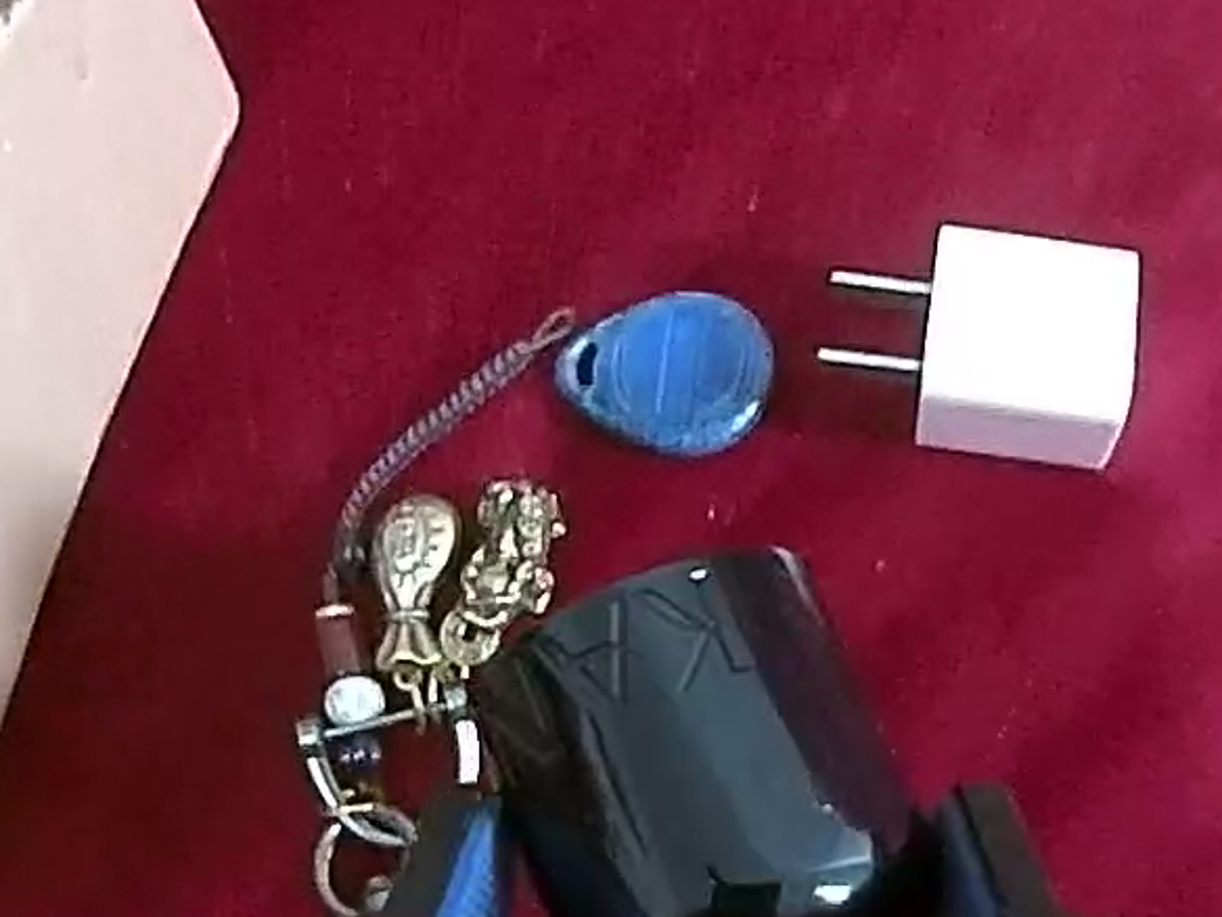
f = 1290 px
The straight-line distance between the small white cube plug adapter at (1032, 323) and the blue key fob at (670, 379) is 5.6 cm.
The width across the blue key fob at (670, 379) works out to 3.0 cm.
